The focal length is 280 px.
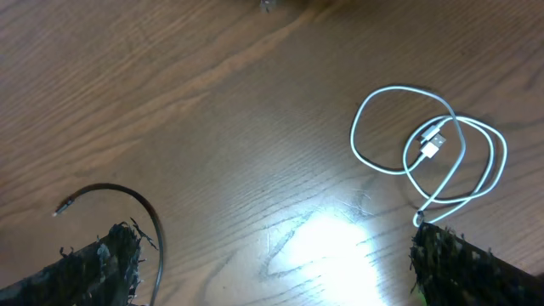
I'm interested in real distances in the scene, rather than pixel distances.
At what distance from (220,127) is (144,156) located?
10.3 centimetres

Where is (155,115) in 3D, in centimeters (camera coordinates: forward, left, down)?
(32.7, 13.5, -4.3)

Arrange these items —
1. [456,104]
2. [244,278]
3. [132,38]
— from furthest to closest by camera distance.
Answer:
[244,278] > [132,38] > [456,104]

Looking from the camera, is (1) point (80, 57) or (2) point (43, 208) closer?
(1) point (80, 57)

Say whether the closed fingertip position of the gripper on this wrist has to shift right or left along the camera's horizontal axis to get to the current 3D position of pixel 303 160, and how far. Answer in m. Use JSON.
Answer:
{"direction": "right", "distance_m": 0.040}

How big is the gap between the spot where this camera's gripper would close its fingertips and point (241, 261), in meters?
0.28

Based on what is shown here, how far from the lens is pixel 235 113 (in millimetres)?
318

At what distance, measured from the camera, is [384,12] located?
0.941 feet

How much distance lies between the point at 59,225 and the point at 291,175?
1.036 ft

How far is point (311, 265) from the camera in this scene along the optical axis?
1.117 ft

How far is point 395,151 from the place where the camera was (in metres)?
0.31

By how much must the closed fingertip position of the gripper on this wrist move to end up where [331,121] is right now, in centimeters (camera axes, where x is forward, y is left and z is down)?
(21.5, -6.9, -6.8)

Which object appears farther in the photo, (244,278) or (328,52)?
(244,278)

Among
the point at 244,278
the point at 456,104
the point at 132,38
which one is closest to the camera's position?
the point at 456,104

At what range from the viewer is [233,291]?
1.168 feet

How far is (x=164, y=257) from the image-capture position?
1.171 feet

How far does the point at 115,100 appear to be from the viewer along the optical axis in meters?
0.33

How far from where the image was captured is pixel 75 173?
1.145 feet

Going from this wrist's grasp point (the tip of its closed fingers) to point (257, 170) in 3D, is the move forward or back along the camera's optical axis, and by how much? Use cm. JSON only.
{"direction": "forward", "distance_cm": 23.2}

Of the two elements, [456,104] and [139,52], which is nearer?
[456,104]

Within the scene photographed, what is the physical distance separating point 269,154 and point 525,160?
0.921 ft

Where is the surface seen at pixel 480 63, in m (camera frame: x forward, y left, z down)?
(0.286, -0.221, -0.093)

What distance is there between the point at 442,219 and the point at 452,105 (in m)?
0.13

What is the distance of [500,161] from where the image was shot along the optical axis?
300mm

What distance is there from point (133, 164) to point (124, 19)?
6.64 inches

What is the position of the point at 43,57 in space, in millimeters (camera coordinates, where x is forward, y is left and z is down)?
(328, 272, -113)

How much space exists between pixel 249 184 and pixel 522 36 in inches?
12.81
